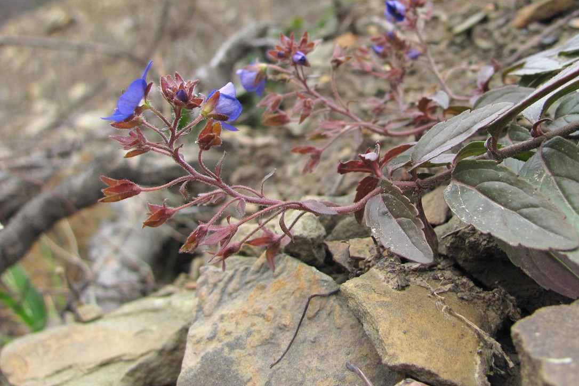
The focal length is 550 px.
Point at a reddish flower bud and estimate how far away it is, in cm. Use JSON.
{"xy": [118, 190], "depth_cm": 15.3}
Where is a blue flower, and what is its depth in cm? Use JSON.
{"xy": [130, 98], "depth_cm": 14.6}
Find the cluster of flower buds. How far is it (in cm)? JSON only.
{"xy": [292, 50], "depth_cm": 20.0}
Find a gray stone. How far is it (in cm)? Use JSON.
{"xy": [545, 8], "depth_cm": 28.7}
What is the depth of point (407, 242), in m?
0.14
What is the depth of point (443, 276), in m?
0.17
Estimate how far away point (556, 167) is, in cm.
14.2
